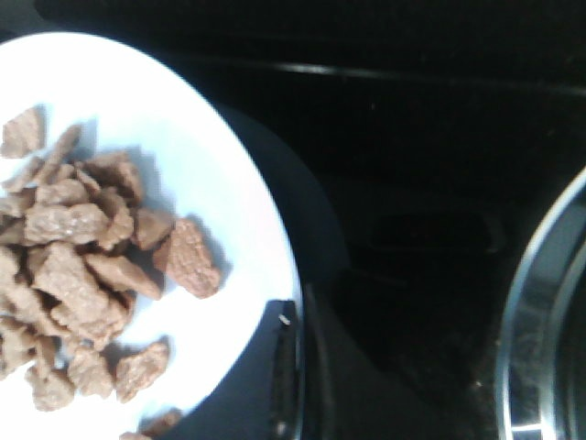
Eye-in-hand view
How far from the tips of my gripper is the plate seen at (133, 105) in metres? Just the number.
0.086

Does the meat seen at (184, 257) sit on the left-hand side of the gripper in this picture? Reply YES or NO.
YES.

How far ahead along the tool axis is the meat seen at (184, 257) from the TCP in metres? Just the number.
0.027

